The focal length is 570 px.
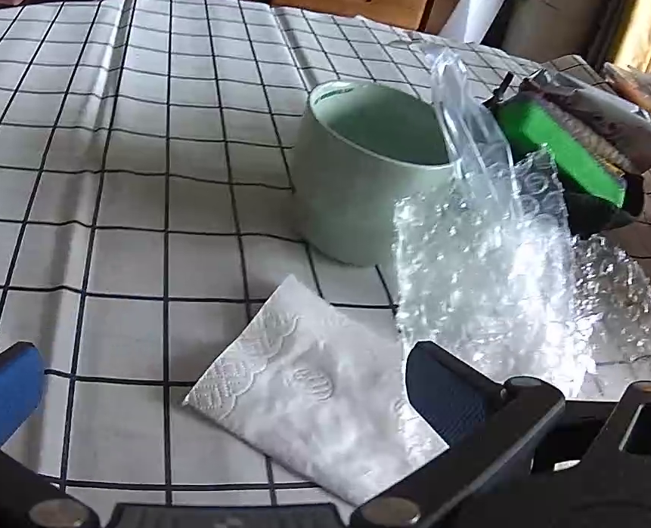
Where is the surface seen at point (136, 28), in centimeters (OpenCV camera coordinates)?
(-17.0, -21.7, 46.8)

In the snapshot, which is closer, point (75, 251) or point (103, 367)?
point (103, 367)

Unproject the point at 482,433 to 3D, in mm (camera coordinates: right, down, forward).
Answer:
(25, 27, 84)

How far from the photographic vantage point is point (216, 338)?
0.246 metres

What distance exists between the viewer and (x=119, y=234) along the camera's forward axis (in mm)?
275

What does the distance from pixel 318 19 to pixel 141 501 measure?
560mm

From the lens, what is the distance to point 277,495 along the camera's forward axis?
201 millimetres

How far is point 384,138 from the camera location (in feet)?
1.080

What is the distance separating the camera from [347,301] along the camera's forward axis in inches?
11.30

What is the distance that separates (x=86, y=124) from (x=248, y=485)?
25.6cm

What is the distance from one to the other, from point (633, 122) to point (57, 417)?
39.6cm

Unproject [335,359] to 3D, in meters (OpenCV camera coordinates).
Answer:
(0.005, 0.042, 0.246)

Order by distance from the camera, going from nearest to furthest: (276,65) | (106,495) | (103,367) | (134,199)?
(106,495), (103,367), (134,199), (276,65)

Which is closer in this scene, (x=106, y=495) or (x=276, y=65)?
(x=106, y=495)

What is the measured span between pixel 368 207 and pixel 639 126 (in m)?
0.236

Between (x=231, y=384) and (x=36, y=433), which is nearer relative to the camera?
(x=36, y=433)

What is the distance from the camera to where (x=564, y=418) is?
9.3 cm

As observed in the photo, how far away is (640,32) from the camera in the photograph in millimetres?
1532

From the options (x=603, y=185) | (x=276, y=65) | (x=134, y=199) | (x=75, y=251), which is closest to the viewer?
(x=75, y=251)

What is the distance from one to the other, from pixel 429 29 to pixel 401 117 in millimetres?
1647

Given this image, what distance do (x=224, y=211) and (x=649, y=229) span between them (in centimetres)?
38.0

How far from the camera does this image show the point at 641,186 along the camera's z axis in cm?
38.1

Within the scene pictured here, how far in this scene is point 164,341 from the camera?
236 millimetres
